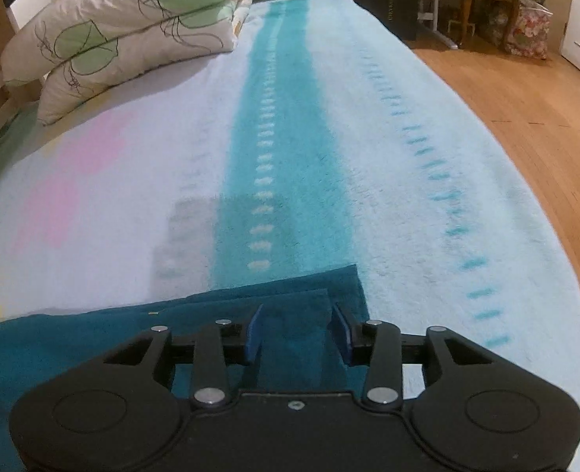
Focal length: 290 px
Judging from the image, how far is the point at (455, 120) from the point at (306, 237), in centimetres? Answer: 21.8 centimetres
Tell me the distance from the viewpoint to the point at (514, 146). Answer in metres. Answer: 0.709 metres
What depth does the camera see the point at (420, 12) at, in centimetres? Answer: 107.6 centimetres
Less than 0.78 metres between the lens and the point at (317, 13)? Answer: yes
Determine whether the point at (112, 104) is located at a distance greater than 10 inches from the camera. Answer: yes
